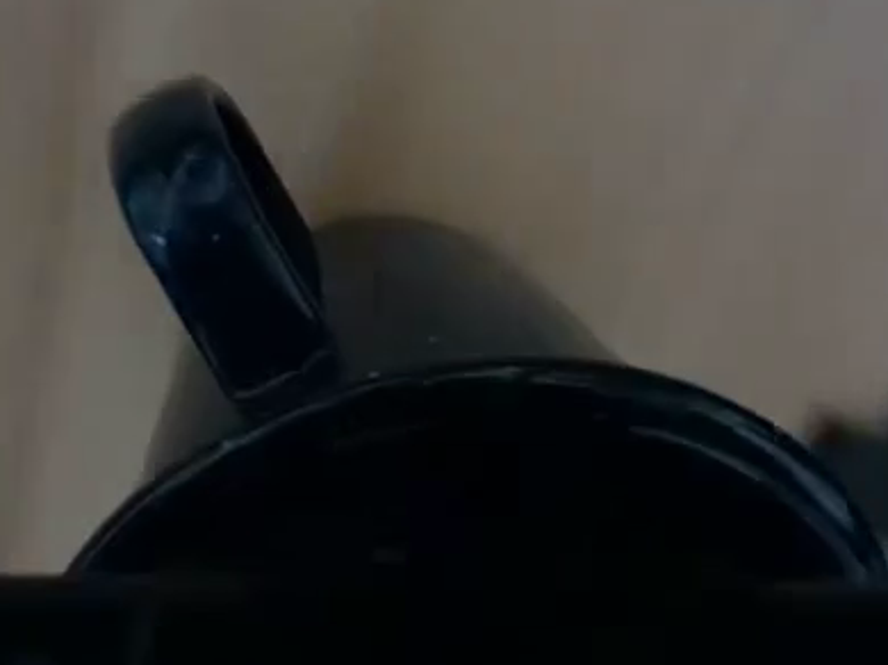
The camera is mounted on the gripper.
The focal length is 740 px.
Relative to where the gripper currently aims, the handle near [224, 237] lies 22 mm to the left and 38 mm up.
